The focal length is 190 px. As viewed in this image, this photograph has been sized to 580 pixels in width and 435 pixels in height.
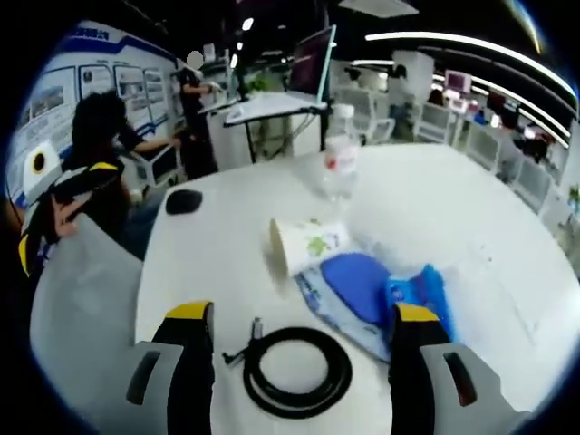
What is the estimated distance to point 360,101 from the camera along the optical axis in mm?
1590

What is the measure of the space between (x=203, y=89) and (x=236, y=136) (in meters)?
0.777

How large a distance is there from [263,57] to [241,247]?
17.573 ft

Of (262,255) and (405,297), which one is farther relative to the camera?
(262,255)

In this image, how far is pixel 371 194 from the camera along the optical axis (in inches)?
15.01

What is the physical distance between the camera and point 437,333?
6.0 centimetres

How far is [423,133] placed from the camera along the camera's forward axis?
2055mm

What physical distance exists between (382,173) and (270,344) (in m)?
0.449

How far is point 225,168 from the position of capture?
177.8 centimetres

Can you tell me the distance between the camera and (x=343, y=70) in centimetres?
377.7

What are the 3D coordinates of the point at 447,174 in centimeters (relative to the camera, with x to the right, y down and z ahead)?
(46.8, -14.8, 46.3)

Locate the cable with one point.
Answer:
(296, 372)

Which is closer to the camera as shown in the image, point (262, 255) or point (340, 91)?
point (262, 255)

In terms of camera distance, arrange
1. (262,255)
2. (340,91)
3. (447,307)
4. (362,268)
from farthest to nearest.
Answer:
1. (340,91)
2. (262,255)
3. (362,268)
4. (447,307)

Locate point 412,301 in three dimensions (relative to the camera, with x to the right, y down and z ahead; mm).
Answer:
(126, 89, 173)

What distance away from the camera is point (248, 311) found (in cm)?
21.0

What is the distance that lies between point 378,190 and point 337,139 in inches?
6.56

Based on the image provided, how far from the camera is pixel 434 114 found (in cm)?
177.5
